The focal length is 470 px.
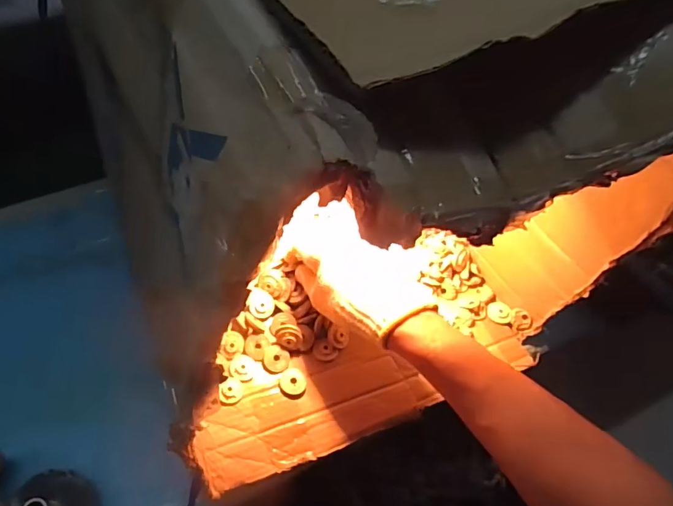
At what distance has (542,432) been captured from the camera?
1.110 ft

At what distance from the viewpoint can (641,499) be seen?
0.30 m

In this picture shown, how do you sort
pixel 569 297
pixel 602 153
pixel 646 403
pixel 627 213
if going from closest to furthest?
1. pixel 602 153
2. pixel 627 213
3. pixel 569 297
4. pixel 646 403

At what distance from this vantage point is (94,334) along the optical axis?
614 millimetres

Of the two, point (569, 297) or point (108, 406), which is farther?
point (108, 406)

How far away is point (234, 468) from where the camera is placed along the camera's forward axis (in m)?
0.41

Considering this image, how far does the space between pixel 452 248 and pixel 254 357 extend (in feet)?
0.87

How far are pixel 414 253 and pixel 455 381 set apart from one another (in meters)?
0.22

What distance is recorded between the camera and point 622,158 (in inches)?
10.85

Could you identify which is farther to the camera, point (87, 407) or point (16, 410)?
point (87, 407)

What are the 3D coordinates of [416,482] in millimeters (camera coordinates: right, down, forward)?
(109, 325, 649)

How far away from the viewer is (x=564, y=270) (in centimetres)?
49.8

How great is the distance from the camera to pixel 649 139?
0.27 m

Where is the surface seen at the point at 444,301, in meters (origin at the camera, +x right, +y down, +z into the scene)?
(0.119, 0.060, 0.562)

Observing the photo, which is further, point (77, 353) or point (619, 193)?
point (77, 353)

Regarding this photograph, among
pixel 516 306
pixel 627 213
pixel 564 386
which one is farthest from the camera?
pixel 564 386

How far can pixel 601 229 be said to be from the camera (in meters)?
0.46

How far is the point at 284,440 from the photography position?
434mm

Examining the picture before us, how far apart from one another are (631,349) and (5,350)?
131.5cm

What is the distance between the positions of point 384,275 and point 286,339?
0.489 feet

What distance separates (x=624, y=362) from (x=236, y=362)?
44.03 inches

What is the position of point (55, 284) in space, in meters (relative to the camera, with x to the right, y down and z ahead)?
(-0.390, 0.044, 0.592)

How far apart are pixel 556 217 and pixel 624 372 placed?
957 mm
